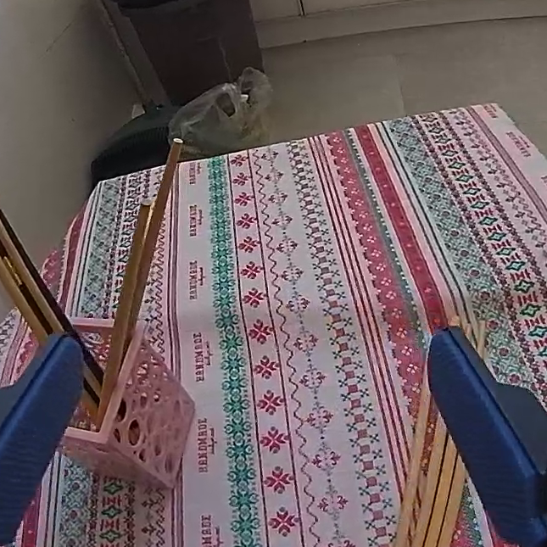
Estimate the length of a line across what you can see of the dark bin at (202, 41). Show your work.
Real size ~ 21.5 cm
Opposite edges: (148, 56), (254, 21)
Size in pixels = sqrt((254 - 148)**2 + (56 - 21)**2) = 112 px
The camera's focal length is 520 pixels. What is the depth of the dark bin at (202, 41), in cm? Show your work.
Depth = focal length * real size / size in pixels = 520 * 21.5 / 112 = 99.8 cm
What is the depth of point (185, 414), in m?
0.331
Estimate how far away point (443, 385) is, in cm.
10.2
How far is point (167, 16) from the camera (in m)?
0.870
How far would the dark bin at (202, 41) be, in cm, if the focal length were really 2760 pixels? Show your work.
Depth = focal length * real size / size in pixels = 2760 * 21.5 / 112 = 529.8 cm
